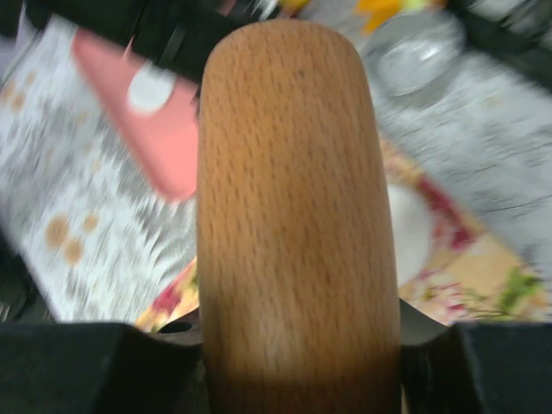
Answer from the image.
- What's the depth of point (97, 285) in this frame?
- 0.414 metres.
- Relative to the camera, is point (47, 246) farther off than point (186, 171)? Write 1 for yes and 0 for no.
- 1
- What depth would a depth sensor at the camera report for point (155, 69)?
- 0.242 metres.
